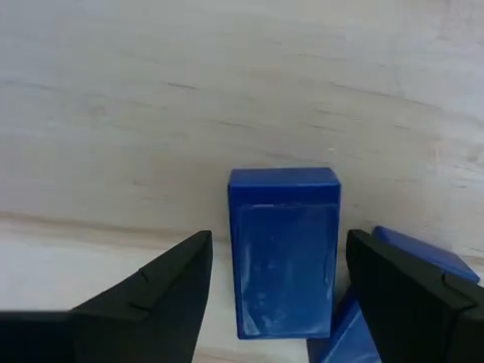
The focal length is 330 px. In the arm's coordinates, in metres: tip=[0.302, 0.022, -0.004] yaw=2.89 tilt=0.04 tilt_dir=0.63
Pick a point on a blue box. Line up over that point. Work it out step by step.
Blue box: pixel (283, 200)
Spot straight below the gripper: (282, 241)
Gap right in the image ≈ -0.001 m
Gap up in the image ≈ 0.018 m
Image right, in the arm's axes = (cos(yaw), sin(yaw)) = (cos(2.89), sin(2.89)) = (-0.969, 0.249)
Image up, in the arm's axes = (-sin(yaw), cos(yaw)) = (-0.249, -0.969)
Move = gap right × image right + gap up × image up = -0.001 × (-0.969, 0.249) + 0.018 × (-0.249, -0.969) = (-0.004, -0.018) m
Goal = tip + move = (0.302, 0.022) + (-0.004, -0.018) = (0.298, 0.004) m
Length of the move = √((-0.004)² + (-0.018)²) = 0.018 m
Lined up before the move (within 0.02 m)? 0.018 < 0.02, so yes
